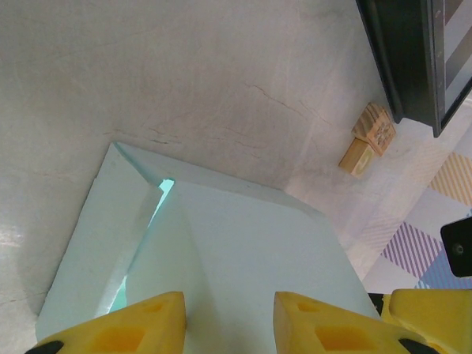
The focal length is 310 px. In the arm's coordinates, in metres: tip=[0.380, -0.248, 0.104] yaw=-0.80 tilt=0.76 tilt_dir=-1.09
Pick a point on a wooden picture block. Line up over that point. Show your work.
Wooden picture block: pixel (375, 129)
Where the gripper would land: (224, 302)
Error right in the image ≈ 0.224 m
Error up in the image ≈ -0.038 m (measured parallel to the ground, though from here the point appears above the landing spot)
Image right, in the arm's axes = (cos(yaw), sin(yaw)) = (cos(-0.80), sin(-0.80)) = (0.697, -0.717)
Image up, in the arm's axes = (-sin(yaw), cos(yaw)) = (0.717, 0.697)
Move = error right · image right + error up · image up = 0.224 · (0.697, -0.717) + (-0.038) · (0.717, 0.697) = (0.129, -0.187) m
Target = tip + move = (0.380, -0.248) + (0.129, -0.187) = (0.509, -0.435) m
Distance to move = √(0.129² + (-0.187)²) = 0.227 m
Lined up before moving (within 0.02 m)? 0.227 ≥ 0.02, so no
